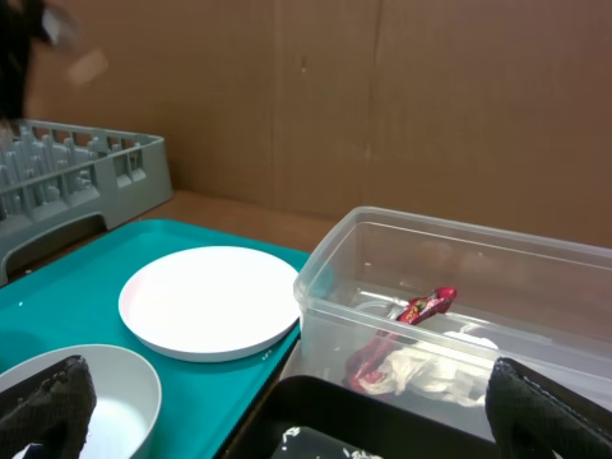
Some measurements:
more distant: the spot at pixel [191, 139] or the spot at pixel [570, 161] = the spot at pixel [191, 139]
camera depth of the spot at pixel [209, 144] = 69.0cm
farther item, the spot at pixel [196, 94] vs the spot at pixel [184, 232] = the spot at pixel [196, 94]
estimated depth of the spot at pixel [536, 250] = 37.4cm
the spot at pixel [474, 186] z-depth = 56.0cm
